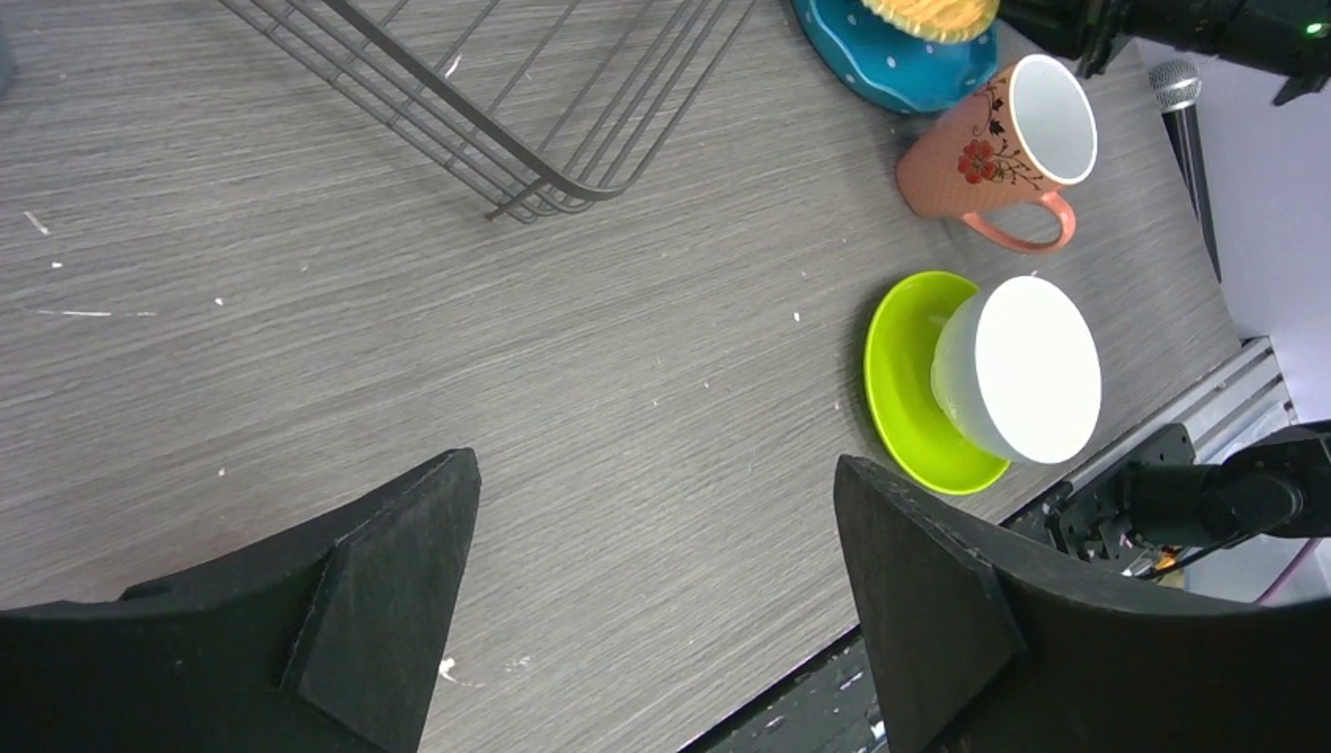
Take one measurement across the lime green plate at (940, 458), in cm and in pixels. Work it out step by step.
True span ~ 14.4 cm
Edge pixels: (910, 278), (948, 492)
Span in the image = sqrt((948 - 910)**2 + (492 - 278)**2) = 217 px
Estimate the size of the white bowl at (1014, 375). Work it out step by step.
True span ~ 11.3 cm
Edge pixels: (1016, 278), (1016, 460)
Span in the image = 460 - 278 = 182 px
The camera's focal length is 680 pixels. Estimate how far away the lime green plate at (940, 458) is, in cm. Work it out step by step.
Distance from the camera = focal length * true span / span in the image = 680 * 14.4 / 217 = 45.1 cm
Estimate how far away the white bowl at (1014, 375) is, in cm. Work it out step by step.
Distance from the camera = focal length * true span / span in the image = 680 * 11.3 / 182 = 42.2 cm
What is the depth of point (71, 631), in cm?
4.7
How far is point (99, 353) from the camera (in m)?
0.269
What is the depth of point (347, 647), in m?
0.088
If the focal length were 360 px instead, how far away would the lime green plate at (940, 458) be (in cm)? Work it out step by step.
Distance from the camera = focal length * true span / span in the image = 360 * 14.4 / 217 = 23.9 cm
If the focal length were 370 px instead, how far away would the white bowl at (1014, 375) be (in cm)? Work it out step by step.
Distance from the camera = focal length * true span / span in the image = 370 * 11.3 / 182 = 23.0 cm
